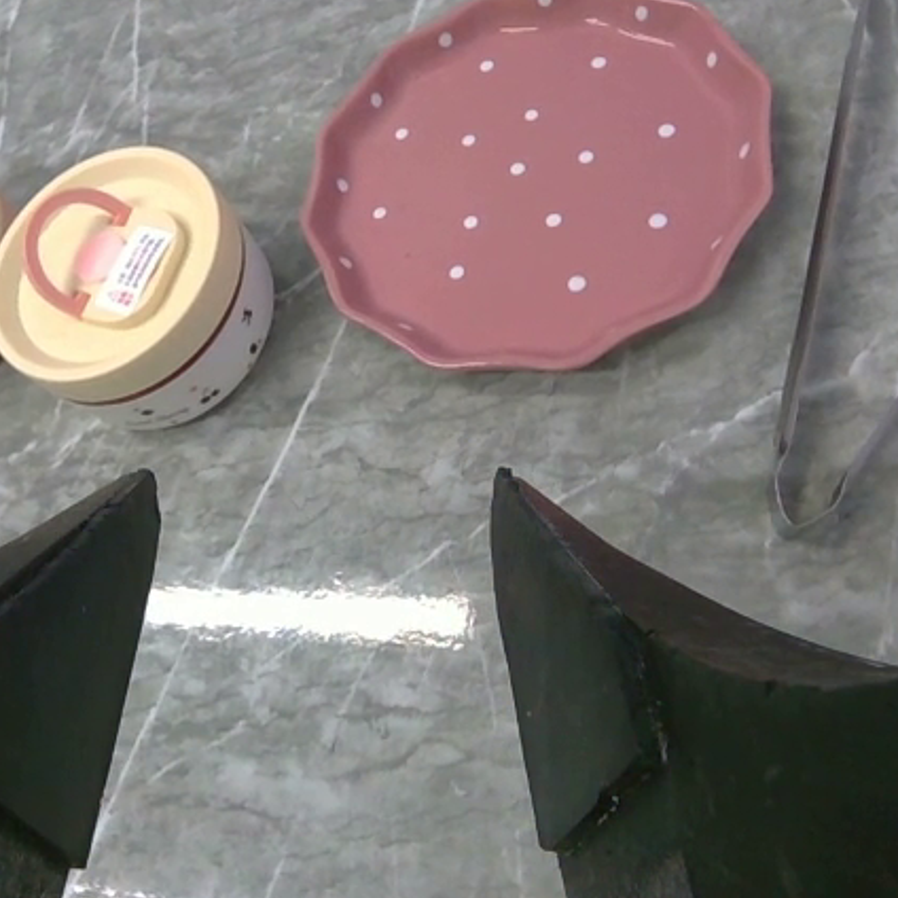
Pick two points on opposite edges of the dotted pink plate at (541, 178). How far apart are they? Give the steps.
Physical size ≈ 19.0 cm
Edge pixels: (314, 173), (769, 173)
Apparent size = 769 - 314 = 455 px
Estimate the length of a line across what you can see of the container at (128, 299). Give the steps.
Physical size ≈ 11.0 cm
Edge pixels: (69, 399), (204, 174)
Apparent size = √((204 - 69)² + (399 - 174)²) = 262 px
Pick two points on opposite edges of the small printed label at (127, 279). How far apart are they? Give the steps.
Physical size ≈ 3.9 cm
Edge pixels: (112, 309), (155, 229)
Apparent size = √((155 - 112)² + (309 - 229)²) = 91 px
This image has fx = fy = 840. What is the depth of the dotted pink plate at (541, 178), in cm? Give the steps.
Distance = focal length · physical size / apparent size = 840 · 19.0 / 455 = 35.1 cm
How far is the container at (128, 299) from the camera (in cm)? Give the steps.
Distance = focal length · physical size / apparent size = 840 · 11.0 / 262 = 35.3 cm
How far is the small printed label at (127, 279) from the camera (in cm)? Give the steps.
Distance = focal length · physical size / apparent size = 840 · 3.9 / 91 = 36.0 cm
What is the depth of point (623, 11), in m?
0.368
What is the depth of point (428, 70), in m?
0.403
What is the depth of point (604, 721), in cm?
7.9
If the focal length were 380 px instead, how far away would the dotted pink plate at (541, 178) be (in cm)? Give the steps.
Distance = focal length · physical size / apparent size = 380 · 19.0 / 455 = 15.9 cm
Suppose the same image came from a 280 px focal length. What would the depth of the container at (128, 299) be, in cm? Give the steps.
Distance = focal length · physical size / apparent size = 280 · 11.0 / 262 = 11.8 cm
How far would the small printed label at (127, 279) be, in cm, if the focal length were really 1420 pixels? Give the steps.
Distance = focal length · physical size / apparent size = 1420 · 3.9 / 91 = 60.9 cm
